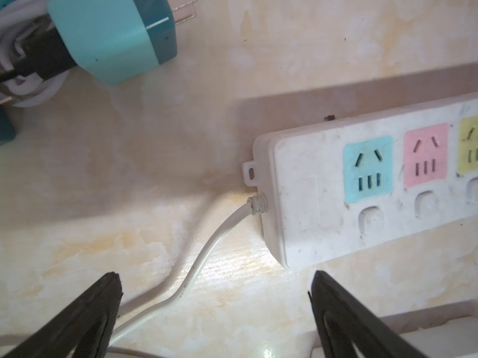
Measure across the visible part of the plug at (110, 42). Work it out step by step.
Physical size ≈ 4.6 cm
Opposite edges: (64, 42), (176, 42)
Apparent size = 176 - 64 = 112 px
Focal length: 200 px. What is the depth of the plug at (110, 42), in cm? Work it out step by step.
Distance = focal length × physical size / apparent size = 200 × 4.6 / 112 = 8.2 cm
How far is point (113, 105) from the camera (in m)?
0.12
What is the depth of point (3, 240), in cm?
12.0
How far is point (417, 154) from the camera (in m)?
0.12
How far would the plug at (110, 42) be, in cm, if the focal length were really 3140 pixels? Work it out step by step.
Distance = focal length × physical size / apparent size = 3140 × 4.6 / 112 = 129.0 cm
